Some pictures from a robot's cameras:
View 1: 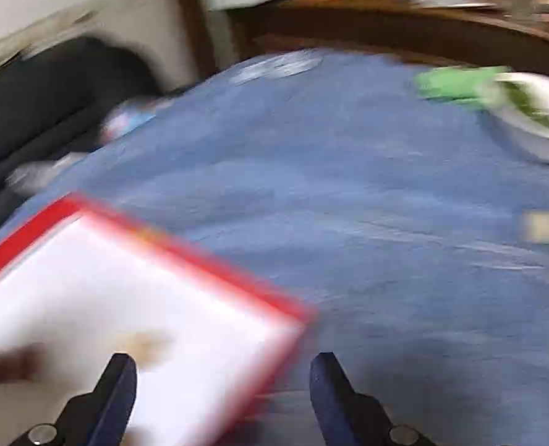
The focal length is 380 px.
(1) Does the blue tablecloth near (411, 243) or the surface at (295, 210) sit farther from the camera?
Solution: the surface at (295, 210)
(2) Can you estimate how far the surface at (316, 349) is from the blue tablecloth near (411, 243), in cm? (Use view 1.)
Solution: 10.9cm
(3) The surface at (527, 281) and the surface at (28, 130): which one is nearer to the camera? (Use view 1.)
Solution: the surface at (527, 281)
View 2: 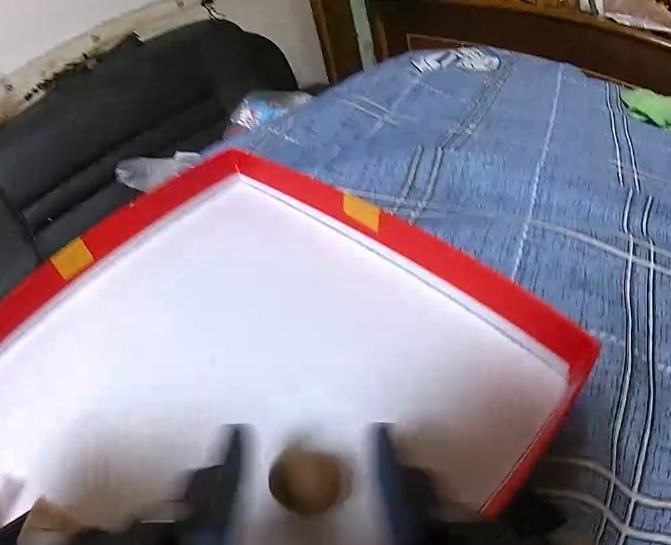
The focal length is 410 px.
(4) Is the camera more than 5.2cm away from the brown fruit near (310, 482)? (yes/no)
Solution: yes
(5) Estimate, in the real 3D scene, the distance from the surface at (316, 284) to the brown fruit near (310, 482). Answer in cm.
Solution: 10.3cm
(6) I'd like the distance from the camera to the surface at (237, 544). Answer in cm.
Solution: 11.7cm
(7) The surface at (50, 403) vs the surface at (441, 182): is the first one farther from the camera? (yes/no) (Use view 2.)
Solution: no
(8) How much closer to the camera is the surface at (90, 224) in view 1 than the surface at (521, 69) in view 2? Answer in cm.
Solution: 14.3cm
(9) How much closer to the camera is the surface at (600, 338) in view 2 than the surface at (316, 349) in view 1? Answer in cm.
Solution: 4.2cm
